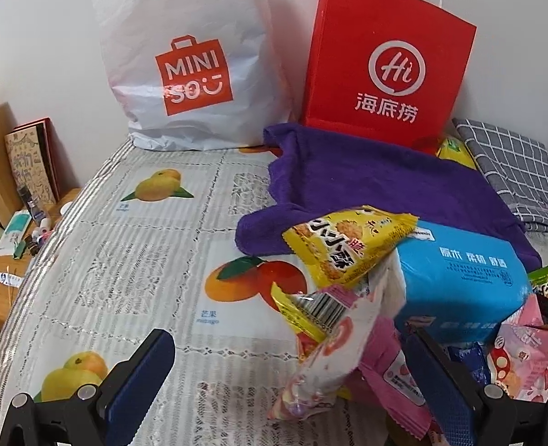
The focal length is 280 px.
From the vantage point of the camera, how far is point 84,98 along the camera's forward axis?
444 mm

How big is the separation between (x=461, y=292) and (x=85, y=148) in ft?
2.338

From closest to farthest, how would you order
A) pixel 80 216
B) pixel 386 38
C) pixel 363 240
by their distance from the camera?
1. pixel 363 240
2. pixel 80 216
3. pixel 386 38

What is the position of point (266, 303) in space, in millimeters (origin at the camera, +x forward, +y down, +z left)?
(207, 61, 6)

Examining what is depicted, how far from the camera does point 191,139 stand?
1.213 feet

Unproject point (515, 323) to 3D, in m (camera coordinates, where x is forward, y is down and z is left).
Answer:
(0.144, 0.071, -0.185)

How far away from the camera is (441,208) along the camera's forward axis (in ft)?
1.088

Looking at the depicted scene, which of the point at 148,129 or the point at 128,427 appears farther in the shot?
the point at 148,129

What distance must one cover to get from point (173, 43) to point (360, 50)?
0.235 metres

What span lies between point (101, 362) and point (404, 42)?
472 mm

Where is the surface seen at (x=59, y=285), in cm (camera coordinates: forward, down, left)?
(19.6, 5.0, 19.8)

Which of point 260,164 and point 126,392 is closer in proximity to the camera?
point 126,392

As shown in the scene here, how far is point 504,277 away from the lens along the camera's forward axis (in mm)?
170

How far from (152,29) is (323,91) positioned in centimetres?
24.2

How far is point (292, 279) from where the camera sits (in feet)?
0.747

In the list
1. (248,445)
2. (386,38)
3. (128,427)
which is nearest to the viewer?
(128,427)

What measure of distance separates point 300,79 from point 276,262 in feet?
1.125

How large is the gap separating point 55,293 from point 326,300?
23.2 centimetres

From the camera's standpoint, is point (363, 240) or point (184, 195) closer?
point (363, 240)

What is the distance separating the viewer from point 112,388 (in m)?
0.062

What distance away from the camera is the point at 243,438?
13.0cm

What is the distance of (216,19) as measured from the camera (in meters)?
0.252

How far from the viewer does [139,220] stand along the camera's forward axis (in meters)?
0.267
